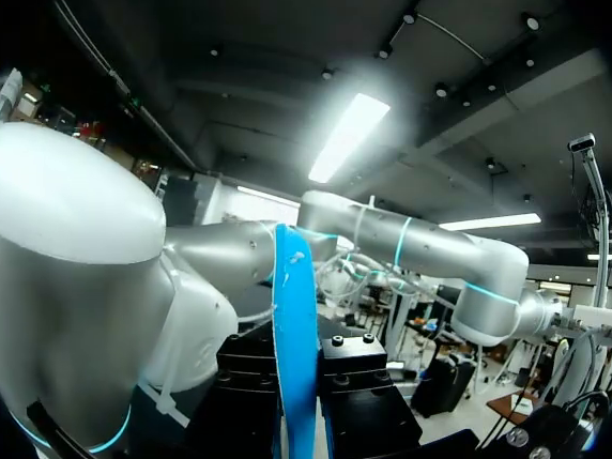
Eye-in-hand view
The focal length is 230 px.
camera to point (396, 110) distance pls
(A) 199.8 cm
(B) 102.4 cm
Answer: A
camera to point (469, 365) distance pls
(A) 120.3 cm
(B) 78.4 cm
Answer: A
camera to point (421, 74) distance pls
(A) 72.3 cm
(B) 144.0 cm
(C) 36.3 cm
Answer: B
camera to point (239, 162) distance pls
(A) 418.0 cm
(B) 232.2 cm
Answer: A
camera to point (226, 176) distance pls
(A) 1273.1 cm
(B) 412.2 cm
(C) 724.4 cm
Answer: B
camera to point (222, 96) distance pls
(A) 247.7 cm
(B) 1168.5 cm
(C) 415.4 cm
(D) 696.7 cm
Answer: A
